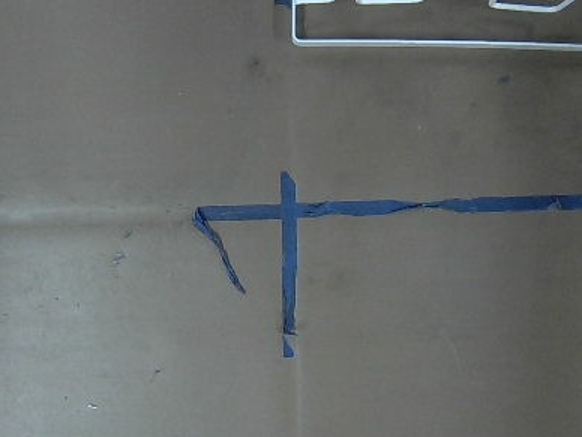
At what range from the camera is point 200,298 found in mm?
474

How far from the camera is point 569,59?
47.3 cm

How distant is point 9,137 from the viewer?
46.1 cm

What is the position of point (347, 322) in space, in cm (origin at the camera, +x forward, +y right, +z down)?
(47.9, 3.8, 7.1)

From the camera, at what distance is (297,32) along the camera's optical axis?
0.46m

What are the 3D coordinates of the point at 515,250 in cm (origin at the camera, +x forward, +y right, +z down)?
(48.1, 15.0, 2.2)

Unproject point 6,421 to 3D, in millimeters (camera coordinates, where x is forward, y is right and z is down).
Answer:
(474, -201, 143)

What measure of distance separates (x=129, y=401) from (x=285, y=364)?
113 mm

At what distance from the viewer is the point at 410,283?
1.572 feet

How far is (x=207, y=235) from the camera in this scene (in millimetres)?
471

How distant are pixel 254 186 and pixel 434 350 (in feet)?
0.55

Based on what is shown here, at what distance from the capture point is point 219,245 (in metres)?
0.47

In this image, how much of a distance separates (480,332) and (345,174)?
142 millimetres

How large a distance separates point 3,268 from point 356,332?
24.6cm

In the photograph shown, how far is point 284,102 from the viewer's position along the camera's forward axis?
46.7cm

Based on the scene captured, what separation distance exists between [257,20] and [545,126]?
202 mm

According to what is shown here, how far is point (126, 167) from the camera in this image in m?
0.47

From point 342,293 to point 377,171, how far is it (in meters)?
0.09
